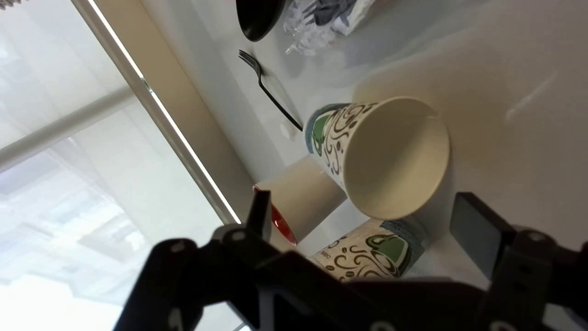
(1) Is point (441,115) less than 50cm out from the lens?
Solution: Yes
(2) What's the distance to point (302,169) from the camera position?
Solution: It's roughly 38.6cm from the lens.
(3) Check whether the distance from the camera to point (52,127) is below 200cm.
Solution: Yes
